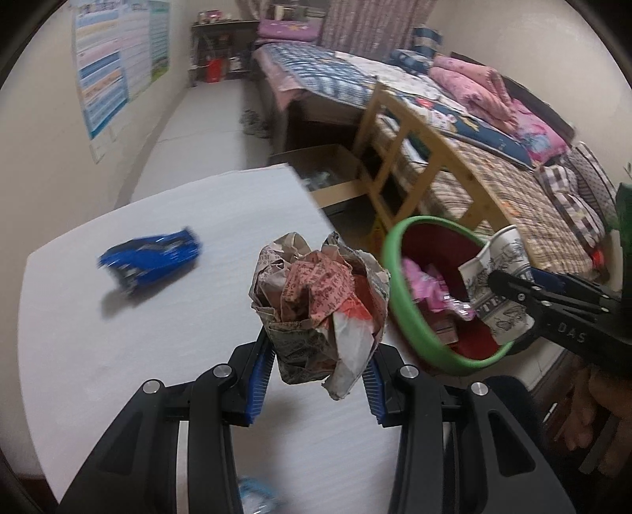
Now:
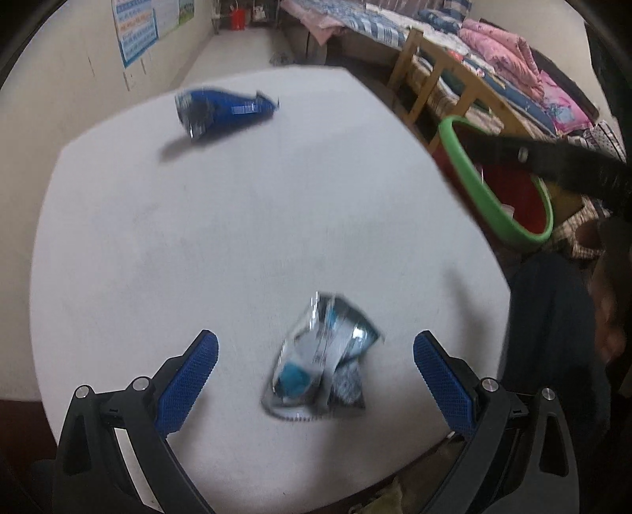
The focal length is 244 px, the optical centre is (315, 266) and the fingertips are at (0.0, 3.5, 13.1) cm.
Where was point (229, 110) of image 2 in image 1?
[153, 266]
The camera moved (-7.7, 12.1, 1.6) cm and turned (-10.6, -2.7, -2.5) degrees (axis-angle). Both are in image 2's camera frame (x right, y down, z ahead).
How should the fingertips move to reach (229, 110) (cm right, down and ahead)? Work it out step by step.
In image 1: (153, 266)
Lens distortion: too large to triangulate
Depth by eye ≈ 20.6 cm
Right of the camera ≈ -9.1 cm
Down from the camera ≈ -16.5 cm
From the fingertips = (right, down, depth) − fingertips = (-9.1, -16.5, 20.6) − (0.0, 3.5, 13.1) = (-9.1, -20.0, 7.5) cm
Between the fingers? no
